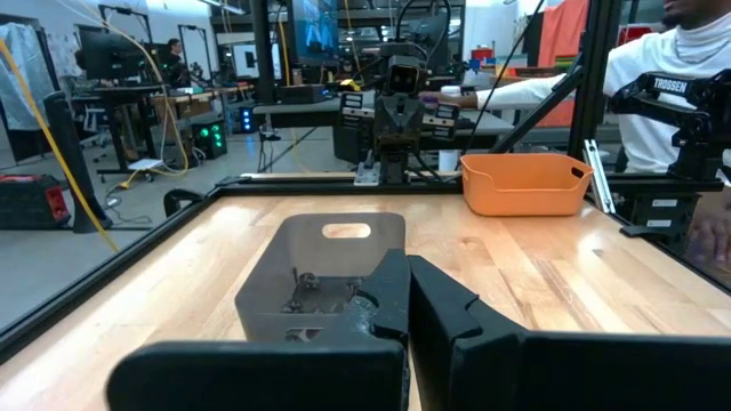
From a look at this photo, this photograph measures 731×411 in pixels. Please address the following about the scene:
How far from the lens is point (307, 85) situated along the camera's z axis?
3.848ft

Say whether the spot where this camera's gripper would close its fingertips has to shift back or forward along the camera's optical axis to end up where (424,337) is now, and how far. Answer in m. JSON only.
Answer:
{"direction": "back", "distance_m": 0.028}

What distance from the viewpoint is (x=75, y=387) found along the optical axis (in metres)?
0.312

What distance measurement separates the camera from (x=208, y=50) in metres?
4.765

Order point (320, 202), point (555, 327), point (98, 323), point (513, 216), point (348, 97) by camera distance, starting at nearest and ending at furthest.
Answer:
point (555, 327)
point (98, 323)
point (348, 97)
point (513, 216)
point (320, 202)

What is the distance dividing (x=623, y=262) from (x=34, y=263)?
10.752 feet

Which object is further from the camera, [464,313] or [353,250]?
[353,250]

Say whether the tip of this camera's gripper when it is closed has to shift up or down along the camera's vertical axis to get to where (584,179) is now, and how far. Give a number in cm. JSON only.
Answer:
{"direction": "up", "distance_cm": 6.8}

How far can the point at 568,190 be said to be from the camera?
60.3cm

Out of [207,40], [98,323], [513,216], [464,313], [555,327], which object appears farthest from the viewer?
[207,40]

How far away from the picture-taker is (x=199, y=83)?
4.618 m

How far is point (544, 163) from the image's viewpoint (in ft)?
2.342

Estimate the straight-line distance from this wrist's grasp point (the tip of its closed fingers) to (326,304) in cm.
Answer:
31.4

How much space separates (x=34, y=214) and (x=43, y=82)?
5.370 ft

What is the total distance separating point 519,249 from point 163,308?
18.05 inches

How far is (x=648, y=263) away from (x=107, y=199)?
13.968ft

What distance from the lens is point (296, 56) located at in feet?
3.382

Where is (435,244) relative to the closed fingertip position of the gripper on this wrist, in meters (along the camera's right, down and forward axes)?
(0.088, 0.032, 0.432)

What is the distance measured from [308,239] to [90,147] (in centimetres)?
575.5

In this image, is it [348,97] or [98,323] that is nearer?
[98,323]

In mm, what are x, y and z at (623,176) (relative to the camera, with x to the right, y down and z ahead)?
(541, -71, 780)

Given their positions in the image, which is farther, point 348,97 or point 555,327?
point 348,97

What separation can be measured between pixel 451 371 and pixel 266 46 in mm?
1221

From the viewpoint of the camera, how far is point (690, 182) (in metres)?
0.730

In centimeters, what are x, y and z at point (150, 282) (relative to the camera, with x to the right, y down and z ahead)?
(-27.8, 9.3, 46.9)

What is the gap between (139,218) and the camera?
3152 millimetres

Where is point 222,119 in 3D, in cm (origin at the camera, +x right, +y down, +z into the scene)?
(-195.2, -120.6, 492.6)
